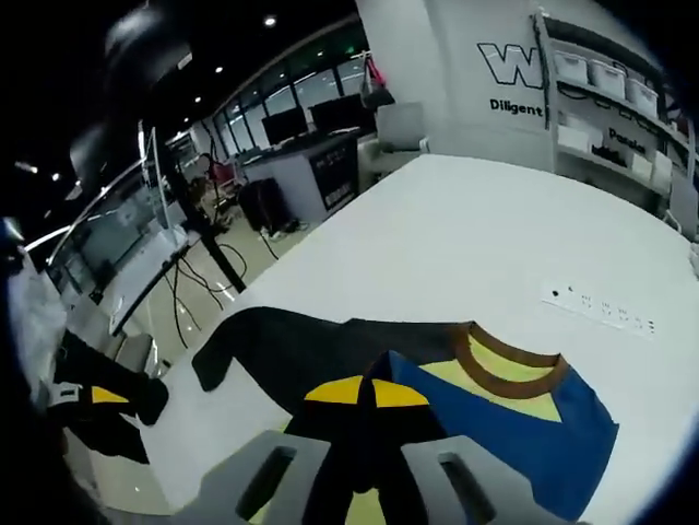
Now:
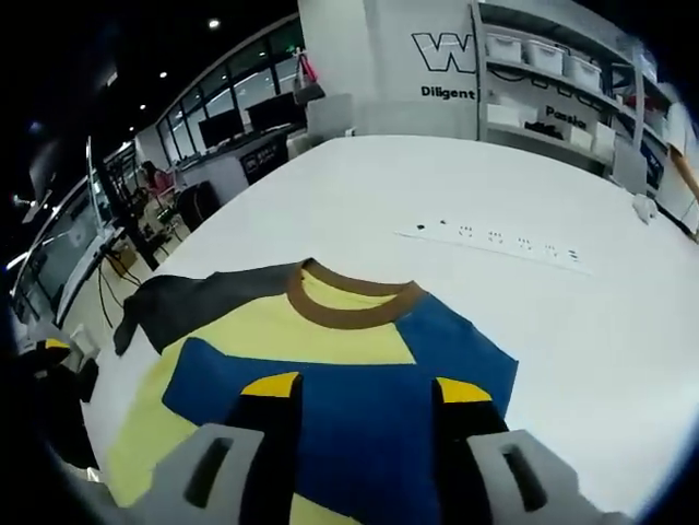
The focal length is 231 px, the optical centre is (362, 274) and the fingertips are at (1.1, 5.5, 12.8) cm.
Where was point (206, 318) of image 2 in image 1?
[350, 371]
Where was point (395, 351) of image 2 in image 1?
[552, 416]
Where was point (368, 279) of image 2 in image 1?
[524, 349]
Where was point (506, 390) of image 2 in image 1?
[610, 445]
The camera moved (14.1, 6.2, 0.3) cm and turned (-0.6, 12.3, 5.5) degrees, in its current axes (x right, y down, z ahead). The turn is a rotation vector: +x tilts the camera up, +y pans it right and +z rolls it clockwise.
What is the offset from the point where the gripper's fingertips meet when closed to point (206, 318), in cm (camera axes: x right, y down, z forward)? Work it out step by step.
Same point in image 1: (350, 371)
Lens distortion: too large to triangulate
Estimated depth ≈ 22.9 cm
Right of the camera ≈ -18.8 cm
Down from the camera ≈ 5.4 cm
Offset = (right, down, depth) - fingertips = (-18.8, 5.4, 22.9) - (1.1, 5.5, 12.8) = (-19.9, -0.1, 10.1) cm
Between the fingers? no
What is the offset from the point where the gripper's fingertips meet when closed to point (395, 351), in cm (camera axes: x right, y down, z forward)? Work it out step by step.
Same point in image 1: (552, 416)
Lens distortion: too large to triangulate
Estimated depth ≈ 17.6 cm
Right of the camera ≈ 2.7 cm
Down from the camera ≈ 6.2 cm
Offset = (right, down, depth) - fingertips = (2.7, 6.2, 17.6) - (1.1, 5.5, 12.8) = (1.6, 0.7, 4.8) cm
Between the fingers? no
